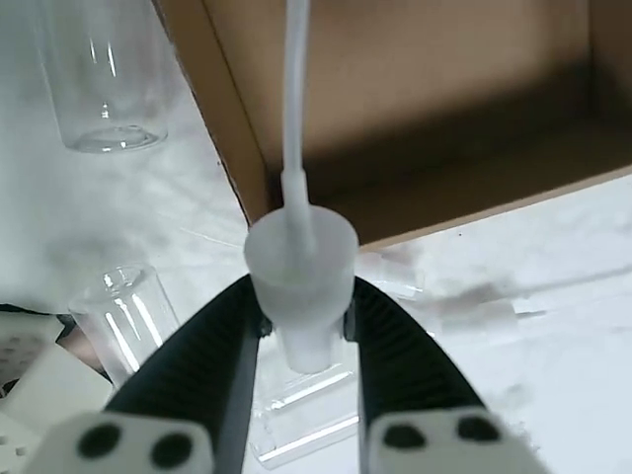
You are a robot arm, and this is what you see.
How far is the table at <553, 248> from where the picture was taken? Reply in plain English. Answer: It's 240 mm away.
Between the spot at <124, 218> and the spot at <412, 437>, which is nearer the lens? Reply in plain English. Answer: The nearer one is the spot at <412, 437>.
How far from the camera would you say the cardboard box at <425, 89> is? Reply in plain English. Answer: Looks like 200 mm.
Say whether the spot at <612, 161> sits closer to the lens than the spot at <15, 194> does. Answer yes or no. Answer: yes
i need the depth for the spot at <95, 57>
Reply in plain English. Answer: Depth: 189 mm.
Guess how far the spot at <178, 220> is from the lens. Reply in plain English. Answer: The depth is 221 mm.
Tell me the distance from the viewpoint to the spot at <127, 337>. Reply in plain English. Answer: The camera is 247 mm from the spot at <127, 337>.
